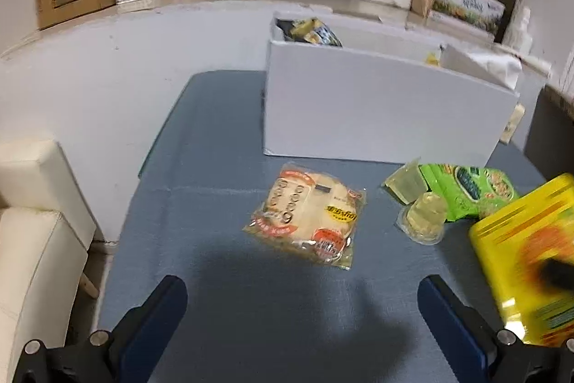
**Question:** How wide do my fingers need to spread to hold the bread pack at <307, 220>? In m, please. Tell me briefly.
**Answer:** The true width of the bread pack at <307, 220> is 0.07m.

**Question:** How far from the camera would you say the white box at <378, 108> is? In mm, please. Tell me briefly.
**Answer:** The depth of the white box at <378, 108> is 252mm.

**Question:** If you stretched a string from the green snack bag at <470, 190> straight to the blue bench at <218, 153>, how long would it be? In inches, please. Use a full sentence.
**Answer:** The actual distance between the green snack bag at <470, 190> and the blue bench at <218, 153> is close to 11in.

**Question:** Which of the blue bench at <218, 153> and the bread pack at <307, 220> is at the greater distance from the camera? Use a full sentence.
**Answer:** Depth comparison of the blue bench at <218, 153> and the bread pack at <307, 220>: the farther is the blue bench.

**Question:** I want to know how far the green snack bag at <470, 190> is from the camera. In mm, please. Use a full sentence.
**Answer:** The range from the camera to the green snack bag at <470, 190> is 269mm.

